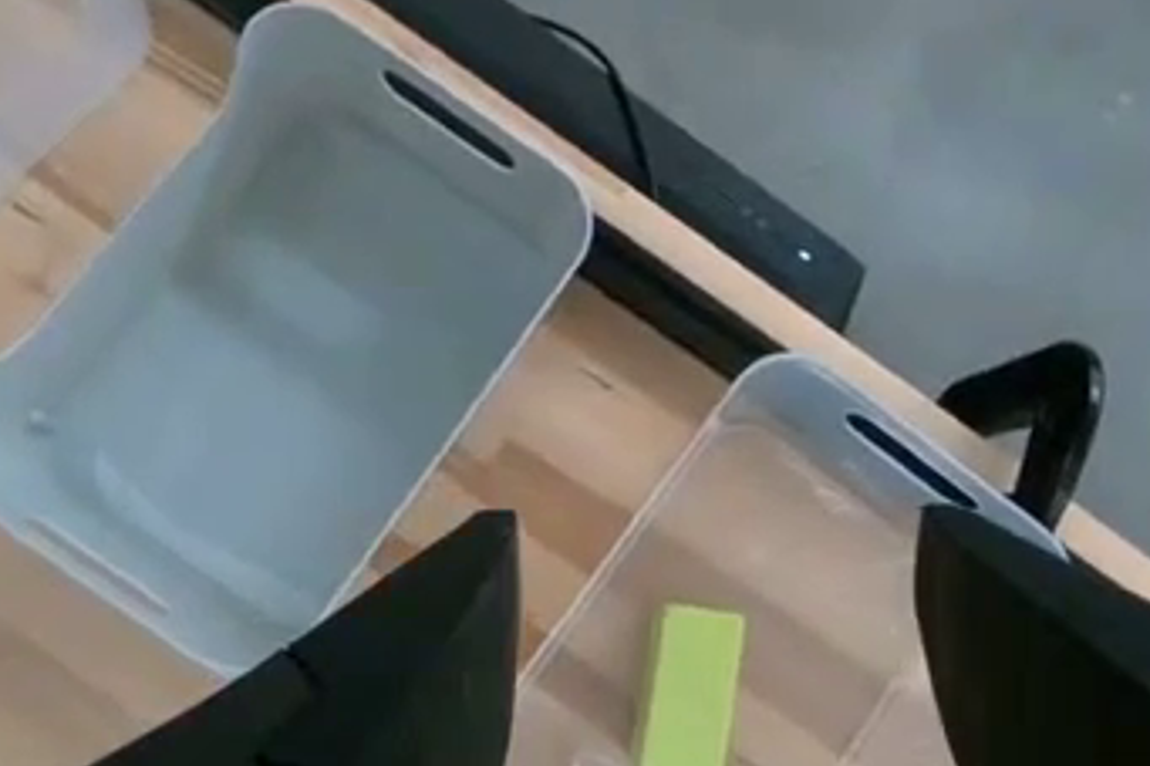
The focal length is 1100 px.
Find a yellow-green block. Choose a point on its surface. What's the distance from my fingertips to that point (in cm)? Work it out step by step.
Where the fingertips would meet: pixel (734, 551), depth ~ 10.9 cm
Yellow-green block: pixel (686, 720), depth ~ 38.6 cm
Forward = object depth - fingertip depth = 38.6 - 10.9 = 27.7 cm
Right of the fingertips ~ 1.0 cm
Down from the fingertips ~ 10.7 cm
Total distance = sqrt(forward**2 + right**2 + down**2) = sqrt(27.7**2 + 1.0**2 + 10.7**2) = 29.7 cm
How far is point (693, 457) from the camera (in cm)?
44.0
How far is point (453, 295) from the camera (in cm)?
43.8
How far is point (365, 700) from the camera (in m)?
0.068
